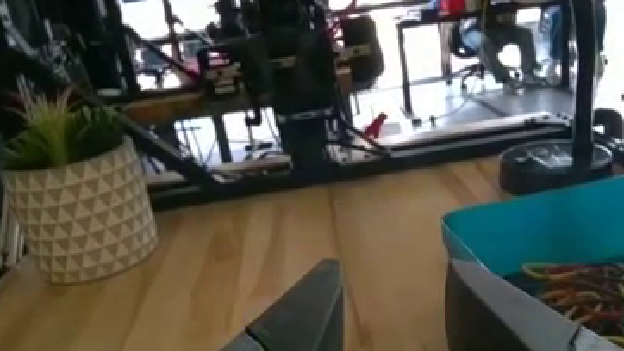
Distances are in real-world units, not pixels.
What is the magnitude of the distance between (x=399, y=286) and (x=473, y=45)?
14.638 ft

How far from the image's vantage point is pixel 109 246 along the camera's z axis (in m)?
0.587

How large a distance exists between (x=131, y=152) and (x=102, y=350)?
8.83 inches

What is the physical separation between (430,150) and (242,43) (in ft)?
1.061

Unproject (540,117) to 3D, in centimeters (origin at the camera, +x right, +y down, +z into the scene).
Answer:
(34.2, -8.7, 82.3)

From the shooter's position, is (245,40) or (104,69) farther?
(104,69)

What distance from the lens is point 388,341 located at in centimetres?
40.2

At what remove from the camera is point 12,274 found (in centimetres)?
64.4

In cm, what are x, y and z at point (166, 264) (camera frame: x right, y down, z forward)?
(-15.1, 9.3, 59.8)

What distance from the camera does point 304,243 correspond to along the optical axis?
592 millimetres

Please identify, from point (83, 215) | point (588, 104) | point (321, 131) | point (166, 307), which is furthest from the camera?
point (321, 131)

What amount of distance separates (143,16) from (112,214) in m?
4.283

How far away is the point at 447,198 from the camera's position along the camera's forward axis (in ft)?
2.107

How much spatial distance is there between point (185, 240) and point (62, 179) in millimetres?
154

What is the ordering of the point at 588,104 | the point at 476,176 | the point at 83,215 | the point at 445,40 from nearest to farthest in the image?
the point at 83,215 < the point at 588,104 < the point at 476,176 < the point at 445,40

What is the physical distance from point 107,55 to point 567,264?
2855mm

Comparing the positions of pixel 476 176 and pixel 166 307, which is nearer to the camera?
pixel 166 307

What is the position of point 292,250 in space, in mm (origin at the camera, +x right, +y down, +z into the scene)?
(-19, 77, 578)

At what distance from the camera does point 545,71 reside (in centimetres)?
440.6

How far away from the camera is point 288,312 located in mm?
80

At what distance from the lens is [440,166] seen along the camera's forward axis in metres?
0.757

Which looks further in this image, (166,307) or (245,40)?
(245,40)

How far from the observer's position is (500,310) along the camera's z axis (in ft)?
0.263
